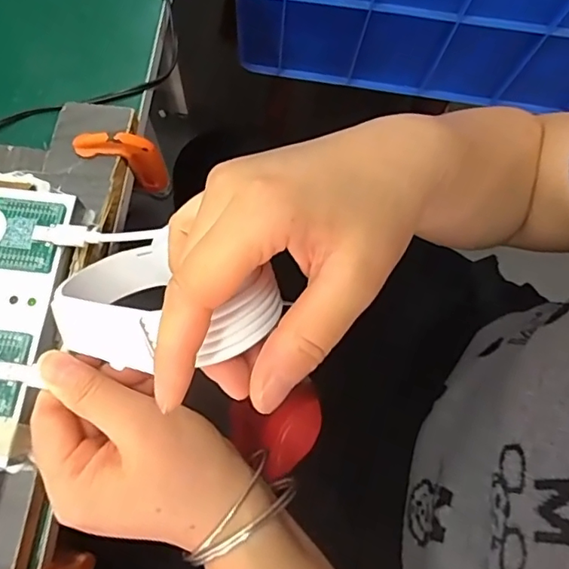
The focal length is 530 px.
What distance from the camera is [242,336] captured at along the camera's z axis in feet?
0.711

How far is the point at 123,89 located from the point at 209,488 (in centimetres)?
26.3

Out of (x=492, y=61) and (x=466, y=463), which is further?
(x=492, y=61)

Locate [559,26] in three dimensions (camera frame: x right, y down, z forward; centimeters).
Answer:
(32.2, -30.7, 60.2)

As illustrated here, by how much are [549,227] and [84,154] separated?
30.9 centimetres

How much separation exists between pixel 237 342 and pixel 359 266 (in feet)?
0.187

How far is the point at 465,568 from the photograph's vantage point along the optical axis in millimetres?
310

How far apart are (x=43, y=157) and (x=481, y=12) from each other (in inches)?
21.08

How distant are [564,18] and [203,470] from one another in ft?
2.054

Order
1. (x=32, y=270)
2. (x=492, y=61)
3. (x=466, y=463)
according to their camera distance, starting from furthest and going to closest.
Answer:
(x=492, y=61)
(x=466, y=463)
(x=32, y=270)

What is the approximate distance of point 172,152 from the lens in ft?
3.884

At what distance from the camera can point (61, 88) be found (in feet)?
1.172

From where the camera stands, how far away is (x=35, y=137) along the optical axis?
1.144 ft

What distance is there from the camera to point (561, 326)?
0.986 ft

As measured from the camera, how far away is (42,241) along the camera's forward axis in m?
0.286

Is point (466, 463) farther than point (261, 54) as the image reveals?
No

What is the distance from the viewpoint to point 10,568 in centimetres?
28.5

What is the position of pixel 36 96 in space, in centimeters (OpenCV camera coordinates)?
(-18.0, -13.6, 35.5)

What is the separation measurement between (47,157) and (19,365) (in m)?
0.136

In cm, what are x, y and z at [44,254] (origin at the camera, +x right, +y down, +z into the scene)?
(-13.3, -1.9, 28.6)

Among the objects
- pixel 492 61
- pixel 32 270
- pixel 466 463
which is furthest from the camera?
pixel 492 61

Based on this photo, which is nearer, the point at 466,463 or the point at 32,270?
the point at 32,270

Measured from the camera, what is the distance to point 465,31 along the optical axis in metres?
0.630
